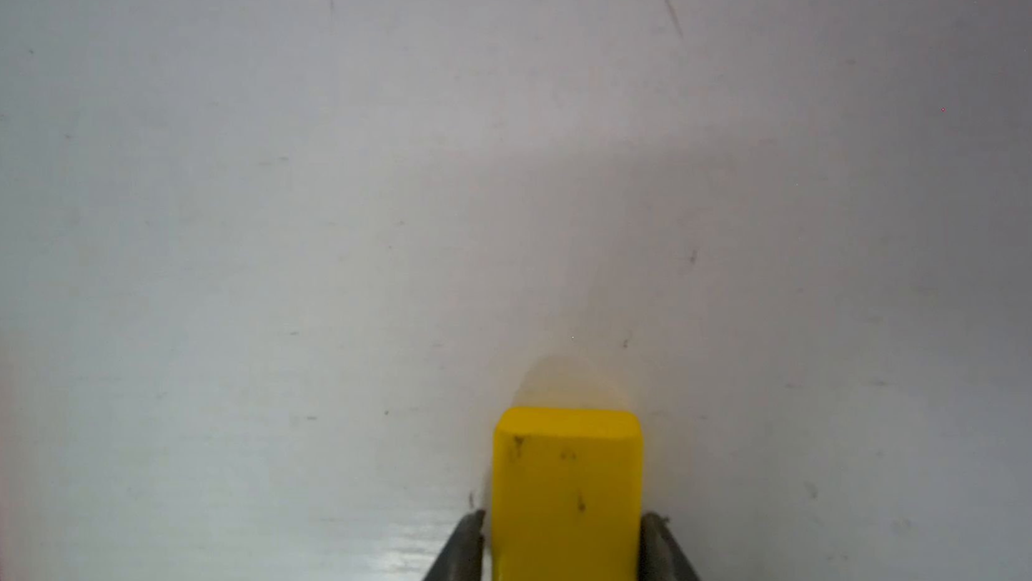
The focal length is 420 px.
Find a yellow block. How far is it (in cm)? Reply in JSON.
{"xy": [567, 456], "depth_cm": 7.6}
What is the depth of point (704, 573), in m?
0.09
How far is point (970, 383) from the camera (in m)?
0.08
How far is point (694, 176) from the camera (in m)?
0.09
